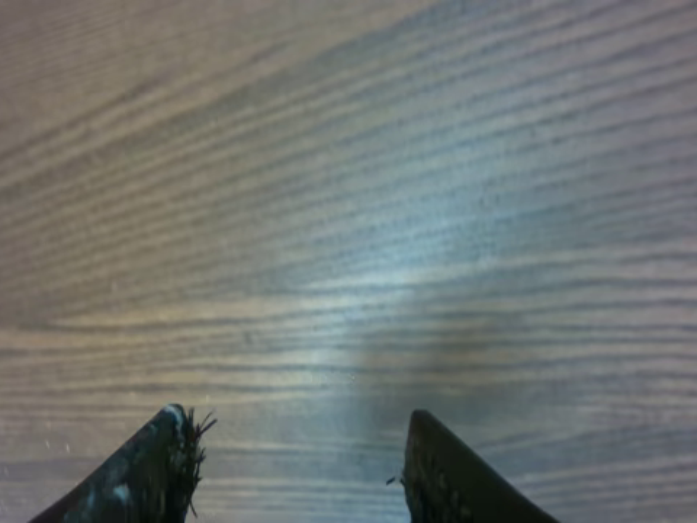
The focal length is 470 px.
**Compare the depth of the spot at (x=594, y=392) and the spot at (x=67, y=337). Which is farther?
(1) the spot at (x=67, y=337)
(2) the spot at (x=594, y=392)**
1

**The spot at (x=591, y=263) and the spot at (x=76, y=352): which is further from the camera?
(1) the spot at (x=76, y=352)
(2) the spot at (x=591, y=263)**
1

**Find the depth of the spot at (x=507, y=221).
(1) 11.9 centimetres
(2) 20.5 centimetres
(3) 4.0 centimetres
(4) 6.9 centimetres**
2

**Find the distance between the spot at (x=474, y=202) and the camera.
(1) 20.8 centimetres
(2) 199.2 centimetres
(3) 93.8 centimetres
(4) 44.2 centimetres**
1

